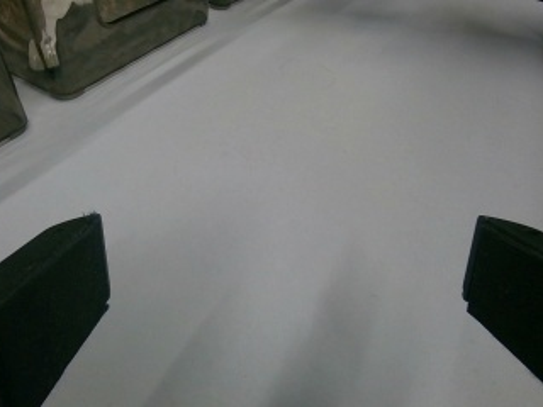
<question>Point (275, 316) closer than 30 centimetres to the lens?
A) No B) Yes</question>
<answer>B</answer>
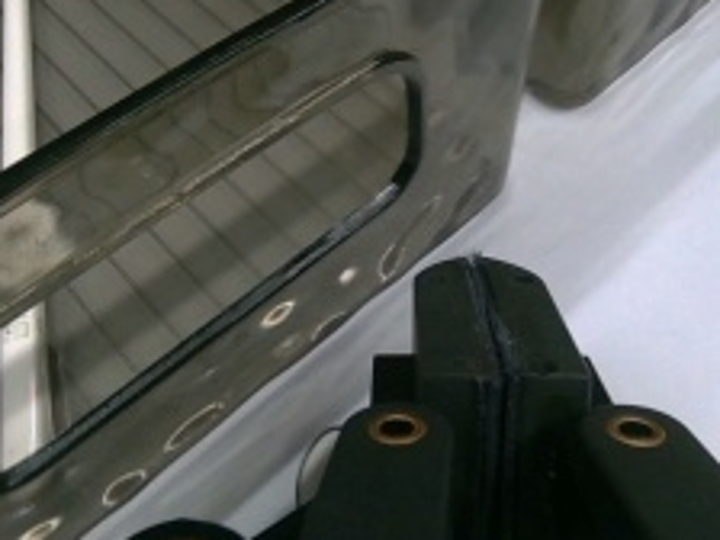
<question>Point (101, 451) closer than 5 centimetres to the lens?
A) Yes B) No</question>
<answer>B</answer>
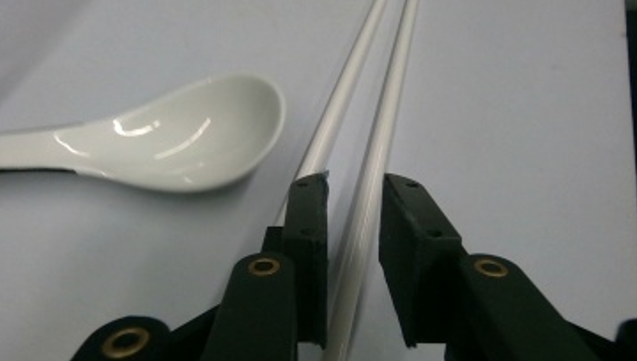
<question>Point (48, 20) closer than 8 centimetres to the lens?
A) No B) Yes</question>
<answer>A</answer>
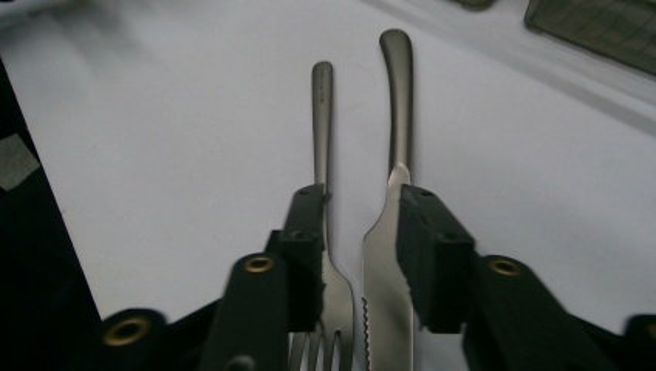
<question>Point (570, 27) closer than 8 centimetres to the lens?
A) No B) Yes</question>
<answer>A</answer>
